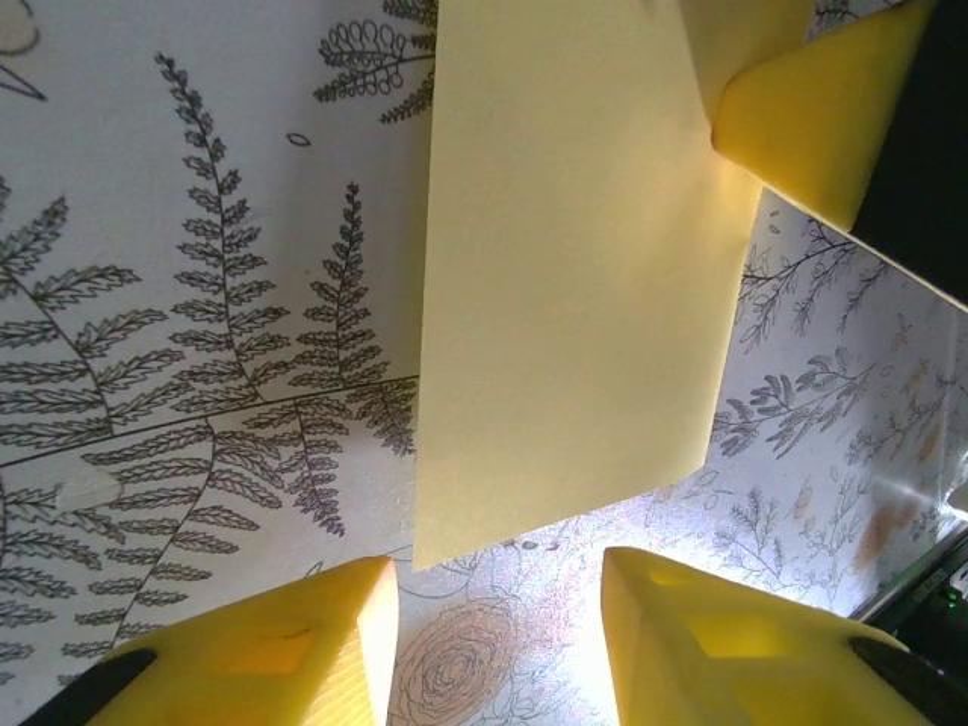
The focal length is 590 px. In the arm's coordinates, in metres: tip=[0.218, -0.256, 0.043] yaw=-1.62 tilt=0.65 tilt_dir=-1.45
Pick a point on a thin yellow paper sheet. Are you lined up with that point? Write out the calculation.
Thin yellow paper sheet: pixel (590, 223)
Going straight down, the gripper lands at: (411, 500)
Gap right in the image ≈ 0.043 m
Gap up in the image ≈ 0.050 m
Image right, in the arm's axes = (cos(yaw), sin(yaw)) = (cos(-1.62), sin(-1.62)) = (-0.049, -0.999)
Image up, in the arm's axes = (-sin(yaw), cos(yaw)) = (0.999, -0.049)
Move = gap right * image right + gap up * image up = 0.043 * (-0.049, -0.999) + 0.050 * (0.999, -0.049) = (0.048, -0.045) m
Target = tip + move = (0.218, -0.256) + (0.048, -0.045) = (0.266, -0.301) m
Length of the move = sqrt(0.048^2 + (-0.045)^2) = 0.066 m
Lined up (within 0.02 m)? 0.066 >= 0.02, so no
